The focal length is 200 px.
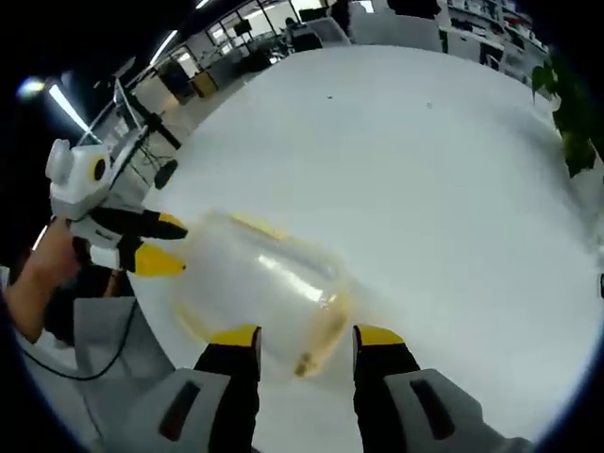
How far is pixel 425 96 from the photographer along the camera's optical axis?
0.286 m

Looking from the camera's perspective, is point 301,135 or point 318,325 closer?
point 318,325

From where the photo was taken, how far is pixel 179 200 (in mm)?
380

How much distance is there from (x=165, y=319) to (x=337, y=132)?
0.429 meters

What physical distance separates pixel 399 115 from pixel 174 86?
593.1cm

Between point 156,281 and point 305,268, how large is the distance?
30.4 cm

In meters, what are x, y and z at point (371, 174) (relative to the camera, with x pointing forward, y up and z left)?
(0.242, 0.076, -0.086)

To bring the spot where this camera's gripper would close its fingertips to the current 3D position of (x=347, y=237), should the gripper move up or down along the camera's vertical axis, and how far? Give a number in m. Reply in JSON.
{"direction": "up", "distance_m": 0.050}

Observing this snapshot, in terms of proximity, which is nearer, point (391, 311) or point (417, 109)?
point (391, 311)

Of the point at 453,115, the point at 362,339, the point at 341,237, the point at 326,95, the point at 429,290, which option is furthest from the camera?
the point at 326,95

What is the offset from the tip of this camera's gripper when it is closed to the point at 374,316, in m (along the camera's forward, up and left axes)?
(0.043, -0.025, -0.055)

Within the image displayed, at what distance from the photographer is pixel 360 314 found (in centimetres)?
17.5

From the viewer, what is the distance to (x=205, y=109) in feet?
9.670

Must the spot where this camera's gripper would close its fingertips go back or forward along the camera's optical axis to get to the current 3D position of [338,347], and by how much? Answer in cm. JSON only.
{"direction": "forward", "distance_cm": 4.0}

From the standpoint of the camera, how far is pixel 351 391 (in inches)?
5.61

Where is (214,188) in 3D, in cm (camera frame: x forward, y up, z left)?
(34.5, 8.4, 17.1)

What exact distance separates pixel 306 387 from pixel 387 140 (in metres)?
0.336

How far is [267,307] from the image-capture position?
0.688ft

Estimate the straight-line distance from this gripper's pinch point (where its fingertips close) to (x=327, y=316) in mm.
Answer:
65

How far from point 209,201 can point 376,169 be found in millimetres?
281

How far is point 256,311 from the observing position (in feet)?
0.693

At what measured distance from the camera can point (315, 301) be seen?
7.72 inches

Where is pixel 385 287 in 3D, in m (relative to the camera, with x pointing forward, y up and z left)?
(0.179, -0.054, -0.079)

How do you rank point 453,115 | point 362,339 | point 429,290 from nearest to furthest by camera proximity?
point 362,339, point 429,290, point 453,115

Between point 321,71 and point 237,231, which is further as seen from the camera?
point 321,71

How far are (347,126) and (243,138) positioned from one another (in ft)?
0.759

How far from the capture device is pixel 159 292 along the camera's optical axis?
28.5 centimetres
